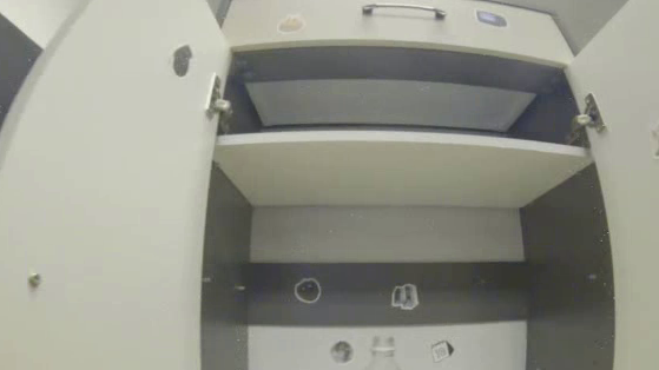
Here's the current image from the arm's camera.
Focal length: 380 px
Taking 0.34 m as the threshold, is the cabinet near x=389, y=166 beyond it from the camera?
Yes.
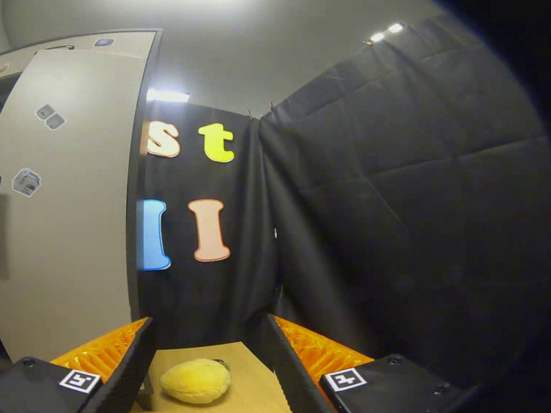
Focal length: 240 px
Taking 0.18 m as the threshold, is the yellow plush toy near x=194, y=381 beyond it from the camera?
Yes.
